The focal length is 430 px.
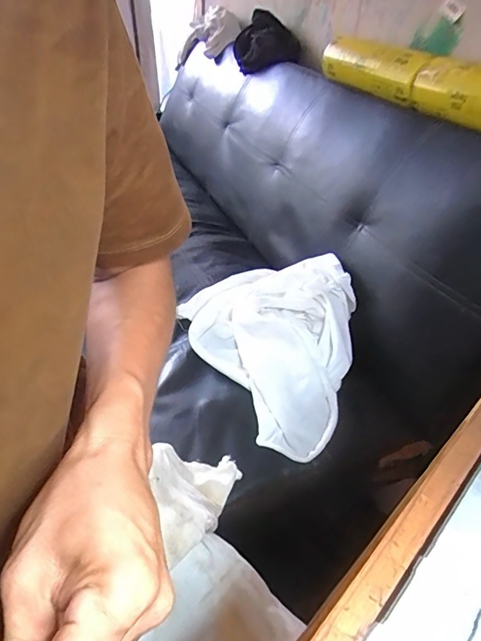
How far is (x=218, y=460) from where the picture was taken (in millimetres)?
663

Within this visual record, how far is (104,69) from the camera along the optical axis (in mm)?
235

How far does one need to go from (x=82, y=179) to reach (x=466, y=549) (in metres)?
0.267

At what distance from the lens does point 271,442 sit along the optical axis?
2.213 ft

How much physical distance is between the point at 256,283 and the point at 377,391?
13.49 inches

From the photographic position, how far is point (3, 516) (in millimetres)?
279

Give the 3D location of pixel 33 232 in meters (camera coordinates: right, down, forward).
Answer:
(-0.114, -0.048, 0.238)

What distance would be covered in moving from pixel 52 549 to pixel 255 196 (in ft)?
3.810

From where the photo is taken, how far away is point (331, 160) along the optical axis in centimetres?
98.9

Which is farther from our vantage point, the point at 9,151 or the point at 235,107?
the point at 235,107

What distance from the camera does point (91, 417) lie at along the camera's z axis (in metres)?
0.257

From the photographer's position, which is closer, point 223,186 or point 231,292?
point 231,292

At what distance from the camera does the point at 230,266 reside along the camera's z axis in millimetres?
1054

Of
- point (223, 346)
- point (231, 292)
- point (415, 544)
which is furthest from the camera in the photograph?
point (231, 292)

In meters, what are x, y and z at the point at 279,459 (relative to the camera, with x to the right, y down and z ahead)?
(0.060, 0.216, 0.672)

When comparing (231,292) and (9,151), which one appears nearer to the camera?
(9,151)

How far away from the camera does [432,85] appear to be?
2.633 ft

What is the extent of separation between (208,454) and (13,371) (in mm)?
465

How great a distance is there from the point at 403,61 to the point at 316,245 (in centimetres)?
41.0

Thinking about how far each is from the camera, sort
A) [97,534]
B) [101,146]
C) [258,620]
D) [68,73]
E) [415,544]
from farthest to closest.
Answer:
[258,620]
[101,146]
[68,73]
[97,534]
[415,544]

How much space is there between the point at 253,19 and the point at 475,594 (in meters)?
1.725

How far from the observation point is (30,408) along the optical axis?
27.0 cm

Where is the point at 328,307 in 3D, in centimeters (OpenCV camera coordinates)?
(17.4, -2.7, 85.5)
